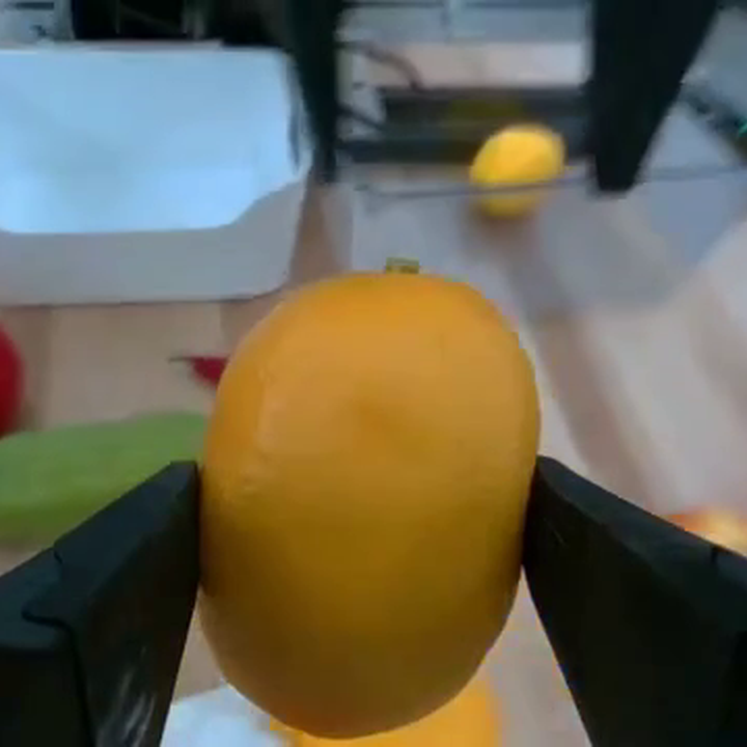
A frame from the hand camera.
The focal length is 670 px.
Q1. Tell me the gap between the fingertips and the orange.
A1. The gap is 2.0 cm.

